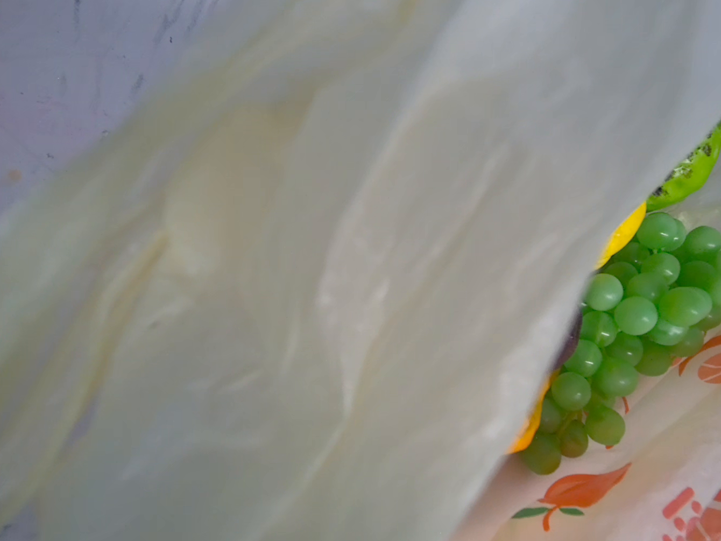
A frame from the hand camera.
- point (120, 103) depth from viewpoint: 18.0 cm
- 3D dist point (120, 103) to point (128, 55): 2.4 cm
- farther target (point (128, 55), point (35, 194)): point (128, 55)
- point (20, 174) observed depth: 16.1 cm
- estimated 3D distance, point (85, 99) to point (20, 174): 3.9 cm
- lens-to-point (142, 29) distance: 19.4 cm
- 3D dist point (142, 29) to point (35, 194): 8.8 cm
